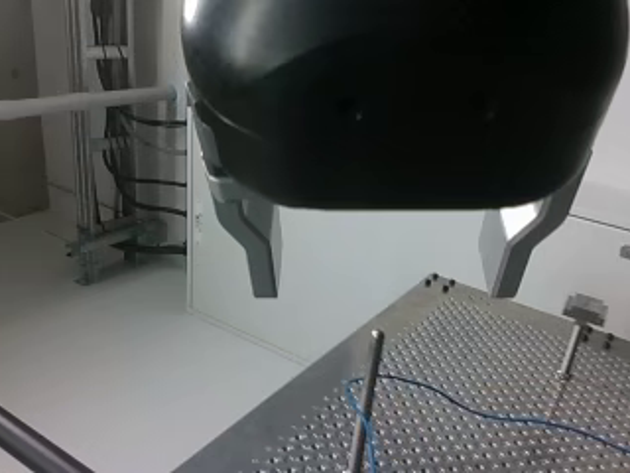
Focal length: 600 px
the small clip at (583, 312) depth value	65.9 centimetres
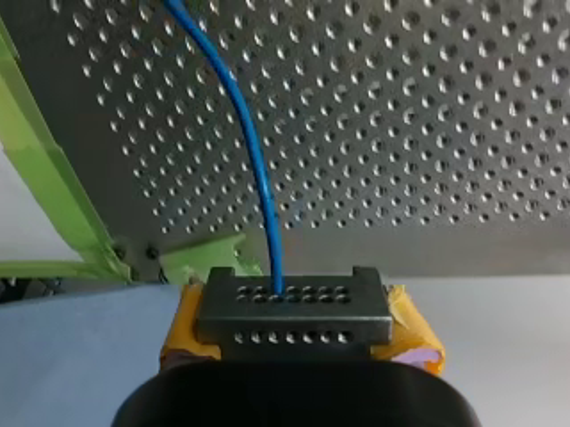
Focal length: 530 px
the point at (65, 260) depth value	47.9 centimetres
